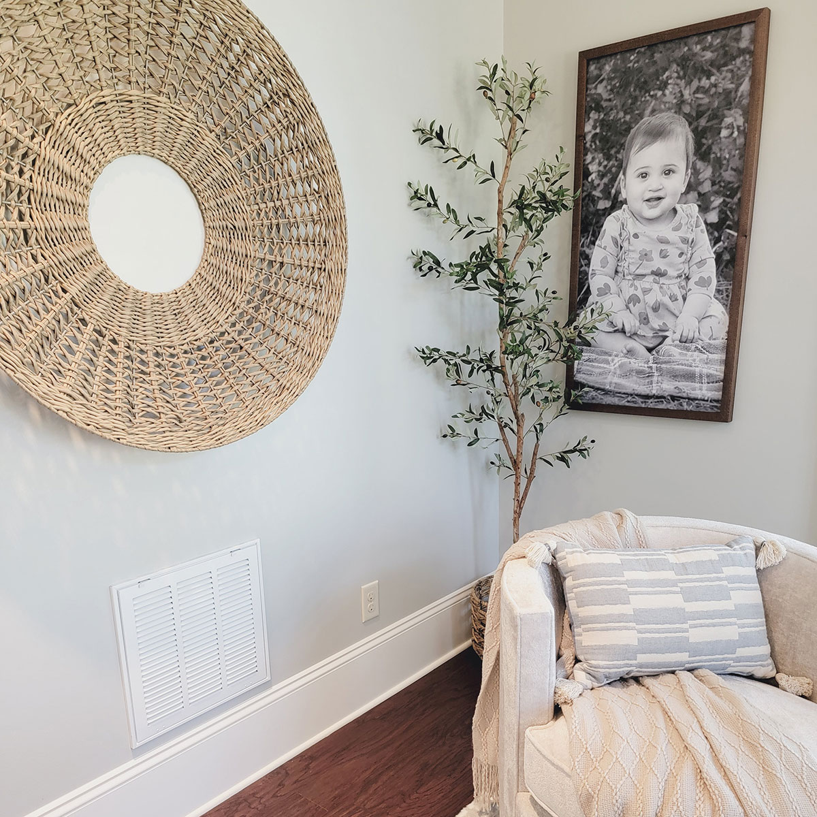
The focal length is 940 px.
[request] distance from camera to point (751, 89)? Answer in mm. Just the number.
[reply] 2529
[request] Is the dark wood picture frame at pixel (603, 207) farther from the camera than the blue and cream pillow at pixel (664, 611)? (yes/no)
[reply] Yes.
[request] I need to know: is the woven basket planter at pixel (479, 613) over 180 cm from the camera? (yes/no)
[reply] Yes.
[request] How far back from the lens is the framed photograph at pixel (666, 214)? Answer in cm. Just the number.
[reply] 269.4
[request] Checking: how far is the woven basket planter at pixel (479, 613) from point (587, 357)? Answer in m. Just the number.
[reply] 0.861
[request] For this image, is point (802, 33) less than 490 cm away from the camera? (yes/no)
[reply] Yes.
